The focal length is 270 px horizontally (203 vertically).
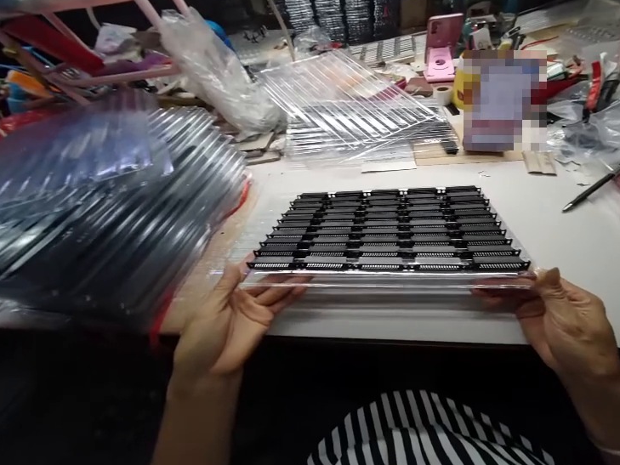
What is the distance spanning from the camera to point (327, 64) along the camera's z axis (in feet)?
1.654

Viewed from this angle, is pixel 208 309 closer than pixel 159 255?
Yes

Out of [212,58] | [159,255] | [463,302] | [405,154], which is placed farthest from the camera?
[212,58]

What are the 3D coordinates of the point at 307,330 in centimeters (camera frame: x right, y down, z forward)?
(0.1, 13.6, 31.0)

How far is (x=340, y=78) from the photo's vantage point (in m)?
0.484

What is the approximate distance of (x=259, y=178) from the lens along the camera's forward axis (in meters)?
0.512

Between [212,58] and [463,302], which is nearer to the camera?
[463,302]

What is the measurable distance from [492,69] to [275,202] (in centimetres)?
46.4

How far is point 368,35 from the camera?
1992 mm

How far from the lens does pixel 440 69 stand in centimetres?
53.1

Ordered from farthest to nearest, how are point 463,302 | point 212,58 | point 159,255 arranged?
point 212,58, point 159,255, point 463,302

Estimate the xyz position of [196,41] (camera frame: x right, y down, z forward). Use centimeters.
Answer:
(-21.7, -48.8, 49.0)

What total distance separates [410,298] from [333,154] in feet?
1.200

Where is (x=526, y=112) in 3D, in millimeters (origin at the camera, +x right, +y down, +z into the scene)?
(343, -255, 338)

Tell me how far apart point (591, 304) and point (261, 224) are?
368mm

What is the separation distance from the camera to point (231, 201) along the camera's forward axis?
480mm

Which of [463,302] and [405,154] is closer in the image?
[463,302]

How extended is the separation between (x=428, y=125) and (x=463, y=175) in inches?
5.81

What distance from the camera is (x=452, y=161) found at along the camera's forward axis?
0.401 meters

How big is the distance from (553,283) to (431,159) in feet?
1.026

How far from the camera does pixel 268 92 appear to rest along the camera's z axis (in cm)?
51.1

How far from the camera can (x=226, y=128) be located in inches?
24.46

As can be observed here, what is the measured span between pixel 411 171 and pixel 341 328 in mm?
314
